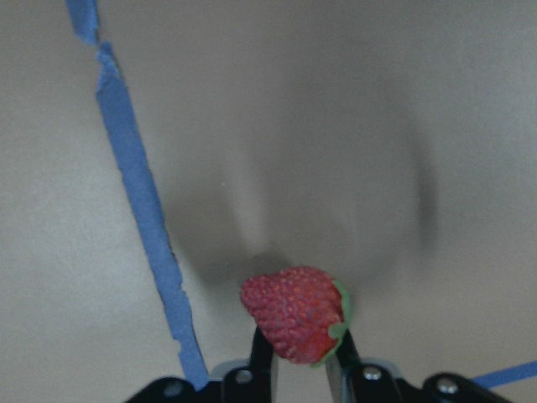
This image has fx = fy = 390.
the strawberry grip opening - 3.1 cm.
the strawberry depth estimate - 12.7 cm.
